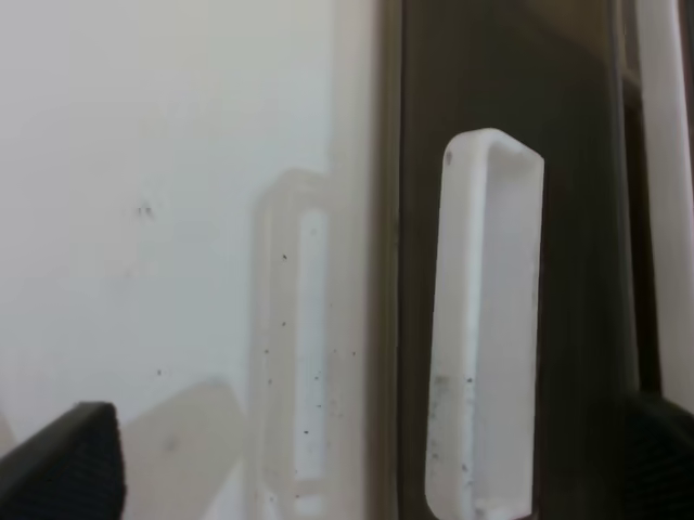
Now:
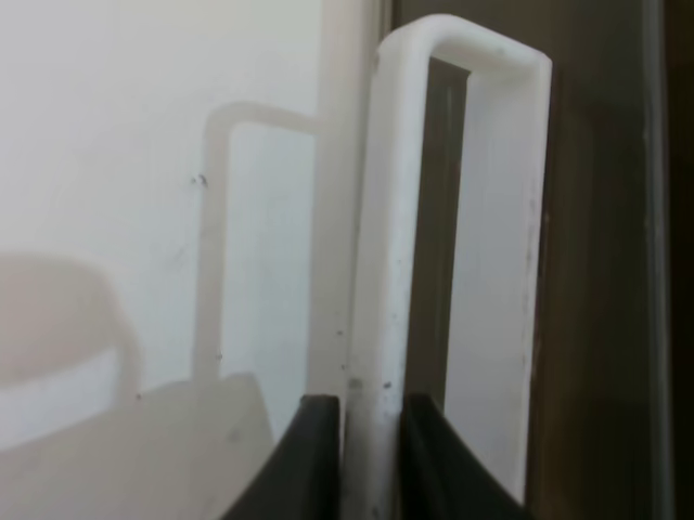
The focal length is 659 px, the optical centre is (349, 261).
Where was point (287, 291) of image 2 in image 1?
[221, 313]
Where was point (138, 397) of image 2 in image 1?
hidden
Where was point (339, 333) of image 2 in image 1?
[266, 352]
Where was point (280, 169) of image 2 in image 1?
[217, 201]
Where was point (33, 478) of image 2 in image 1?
out of view
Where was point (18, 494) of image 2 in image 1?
out of view
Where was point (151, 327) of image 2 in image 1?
[98, 346]
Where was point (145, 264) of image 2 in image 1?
[94, 286]
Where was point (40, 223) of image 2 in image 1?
out of view
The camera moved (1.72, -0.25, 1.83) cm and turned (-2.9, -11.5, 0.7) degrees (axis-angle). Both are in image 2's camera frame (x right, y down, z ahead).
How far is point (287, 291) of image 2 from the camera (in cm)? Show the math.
In image 1: (221, 313)
Lens distortion: small
With the camera's turn undone = (221, 313) rotated by (2.9, 11.5, -0.7) degrees = (355, 280)
Parallax in x = 355 - 287 = 68 px
Pixels from centre = 355 - 349 = 6 px
Depth = (focal length × move right - pixels from centre × move ahead) / parallax = (659 × 1.72 - 6 × 1.83) / 68 = (1133.48 - 10.98) / 68 = 1122.5 / 68 = 16.5 cm
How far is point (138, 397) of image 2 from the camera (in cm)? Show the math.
In image 1: hidden, so can't triangulate
Depth ≈ 14.2 cm
